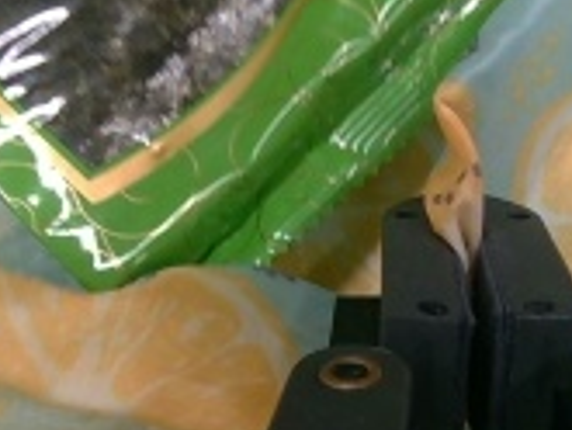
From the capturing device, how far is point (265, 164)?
108 millimetres

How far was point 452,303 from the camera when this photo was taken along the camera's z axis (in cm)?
7.9

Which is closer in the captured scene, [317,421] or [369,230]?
[317,421]

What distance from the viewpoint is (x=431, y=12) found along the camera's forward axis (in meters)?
0.111

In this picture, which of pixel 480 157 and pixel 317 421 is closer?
pixel 317 421

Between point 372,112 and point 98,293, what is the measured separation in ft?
0.149

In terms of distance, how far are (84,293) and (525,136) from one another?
6.2 cm

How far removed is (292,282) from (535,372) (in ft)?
0.107

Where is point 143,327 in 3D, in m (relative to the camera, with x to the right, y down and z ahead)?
(-0.017, 0.014, 0.095)

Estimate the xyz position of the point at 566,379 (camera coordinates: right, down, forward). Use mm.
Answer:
(29, 17, 73)

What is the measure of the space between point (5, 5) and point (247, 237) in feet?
0.172

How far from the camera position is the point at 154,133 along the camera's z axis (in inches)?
4.40

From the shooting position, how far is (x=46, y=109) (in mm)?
116

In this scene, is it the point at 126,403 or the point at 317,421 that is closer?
the point at 317,421

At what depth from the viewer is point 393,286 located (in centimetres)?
8.2

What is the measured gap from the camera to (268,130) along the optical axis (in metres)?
0.109

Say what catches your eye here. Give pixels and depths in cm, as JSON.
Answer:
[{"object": "packet", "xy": [175, 53], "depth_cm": 11.5}]

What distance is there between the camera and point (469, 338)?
7.6cm
